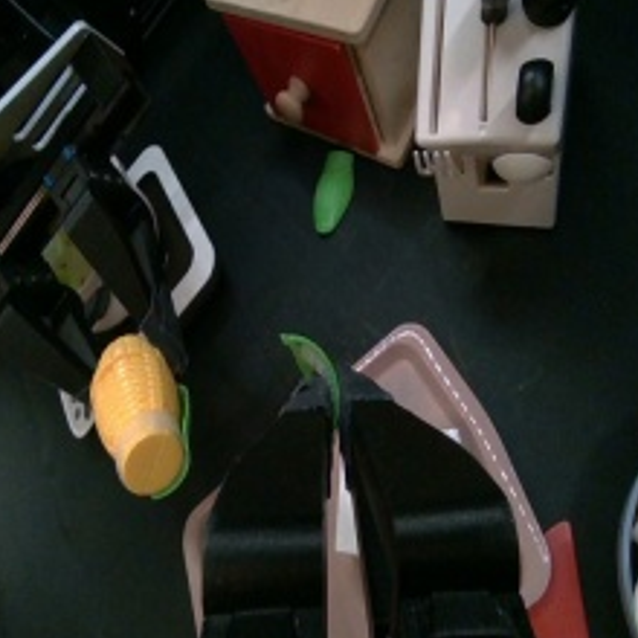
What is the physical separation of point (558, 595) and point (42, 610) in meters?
0.40

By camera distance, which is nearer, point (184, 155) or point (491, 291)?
point (491, 291)

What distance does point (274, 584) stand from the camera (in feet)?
0.23

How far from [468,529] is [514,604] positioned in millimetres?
11

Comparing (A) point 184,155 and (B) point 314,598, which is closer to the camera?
(B) point 314,598

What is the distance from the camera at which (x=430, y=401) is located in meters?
0.30

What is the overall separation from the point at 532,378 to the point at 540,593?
3.59 inches

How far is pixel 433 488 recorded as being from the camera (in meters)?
0.08

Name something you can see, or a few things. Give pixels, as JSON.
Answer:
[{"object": "green husk strip", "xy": [305, 366]}, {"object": "cob", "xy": [137, 416]}]

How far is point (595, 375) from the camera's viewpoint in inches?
10.36

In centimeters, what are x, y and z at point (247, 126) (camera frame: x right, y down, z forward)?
(-7.3, -14.7, 46.7)

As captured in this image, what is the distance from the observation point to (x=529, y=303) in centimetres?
29.2

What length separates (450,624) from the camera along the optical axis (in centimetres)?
6.8

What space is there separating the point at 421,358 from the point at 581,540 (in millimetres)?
118

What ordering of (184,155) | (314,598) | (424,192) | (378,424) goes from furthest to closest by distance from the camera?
1. (184,155)
2. (424,192)
3. (378,424)
4. (314,598)

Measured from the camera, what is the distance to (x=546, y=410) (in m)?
0.27

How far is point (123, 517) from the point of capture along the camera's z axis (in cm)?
38.0

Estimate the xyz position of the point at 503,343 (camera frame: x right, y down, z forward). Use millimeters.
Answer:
(117, 12, 291)
